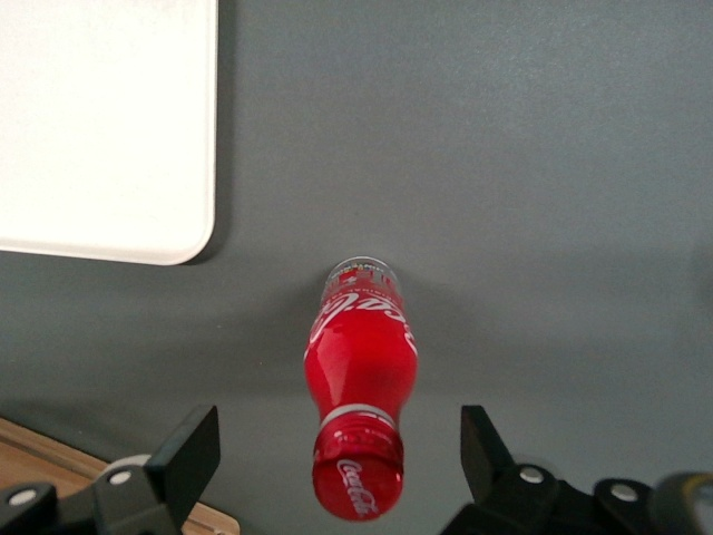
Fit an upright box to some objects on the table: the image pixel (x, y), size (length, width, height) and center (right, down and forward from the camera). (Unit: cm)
- red Coca-Cola bottle: [360, 361], [4.2, 3.8, 18.3], [0.2, 2.9, 20.6] cm

